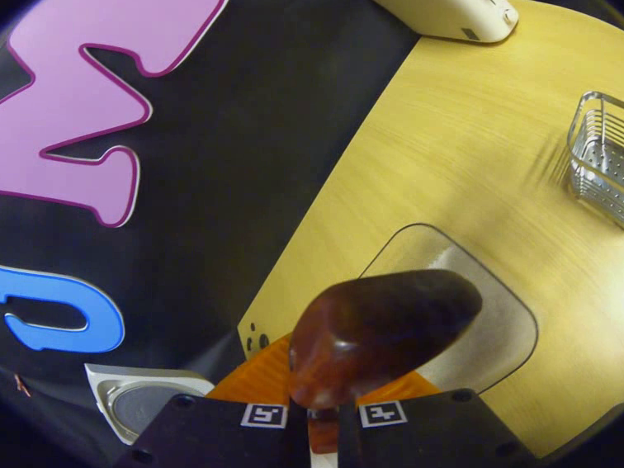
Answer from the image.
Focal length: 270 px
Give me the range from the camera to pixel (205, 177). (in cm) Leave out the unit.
32.9
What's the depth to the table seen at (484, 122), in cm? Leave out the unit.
26.7
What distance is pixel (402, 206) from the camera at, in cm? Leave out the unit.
36.6
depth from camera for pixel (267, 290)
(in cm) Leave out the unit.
60.9
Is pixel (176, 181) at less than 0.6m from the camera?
yep
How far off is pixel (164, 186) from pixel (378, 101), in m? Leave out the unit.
0.408
